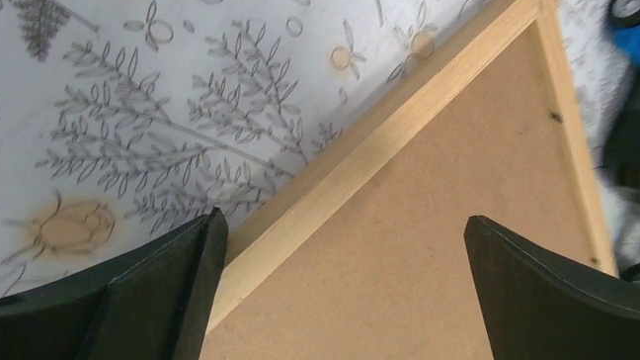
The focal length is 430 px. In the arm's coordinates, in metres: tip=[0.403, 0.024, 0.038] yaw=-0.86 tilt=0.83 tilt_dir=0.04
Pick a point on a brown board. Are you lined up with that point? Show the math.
Brown board: pixel (356, 320)
Spot straight below the gripper: (324, 208)
Offset right in the image ≈ 0.021 m
Offset up in the image ≈ -0.062 m
Image right, in the arm's axes = (cos(yaw), sin(yaw)) = (cos(-0.86), sin(-0.86)) = (0.652, -0.758)
Image up, in the arm's axes = (-sin(yaw), cos(yaw)) = (0.758, 0.652)
Move = offset right × image right + offset up × image up = 0.021 × (0.652, -0.758) + (-0.062) × (0.758, 0.652) = (-0.033, -0.056) m
New position = tip + move = (0.403, 0.024) + (-0.033, -0.056) = (0.370, -0.032) m
Length of the move = √((-0.033)² + (-0.056)²) = 0.065 m
Lined up (within 0.02 m)? 0.065 ≥ 0.02, so no
